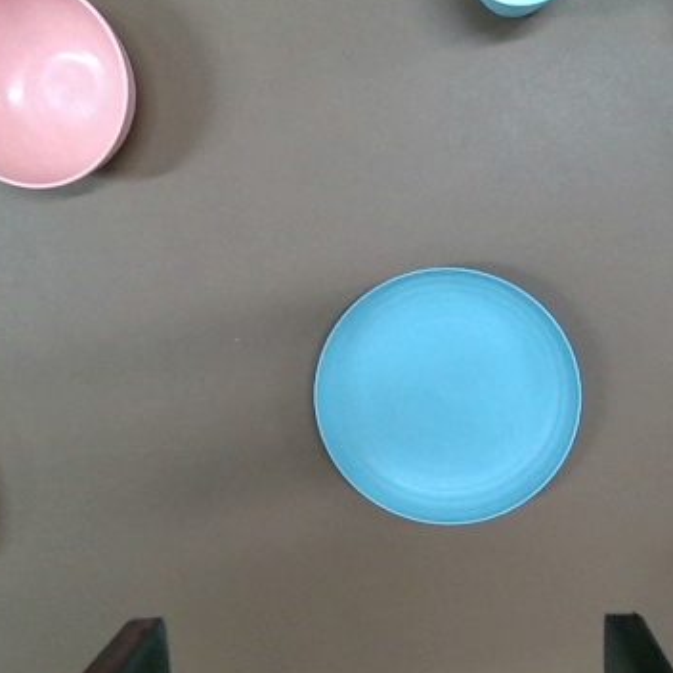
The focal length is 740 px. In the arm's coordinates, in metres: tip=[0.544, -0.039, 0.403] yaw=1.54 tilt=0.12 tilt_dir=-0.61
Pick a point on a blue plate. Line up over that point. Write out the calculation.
Blue plate: pixel (450, 394)
Going straight down, the gripper lands at: (454, 319)
Error right in the picture: about -0.003 m
Error up in the picture: about -0.059 m
Picture right, in the arm's axes = (cos(yaw), sin(yaw)) = (cos(1.54), sin(1.54)) = (0.031, 1.000)
Picture up, in the arm's axes = (-sin(yaw), cos(yaw)) = (-1.000, 0.031)
Move = error right * picture right + error up * picture up = -0.003 * (0.031, 1.000) + (-0.059) * (-1.000, 0.031) = (0.059, -0.005) m
New position = tip + move = (0.544, -0.039) + (0.059, -0.005) = (0.603, -0.044) m
Distance to move = sqrt(0.059^2 + (-0.005)^2) = 0.059 m
Lined up before moving (within 0.02 m)? 0.059 >= 0.02, so no
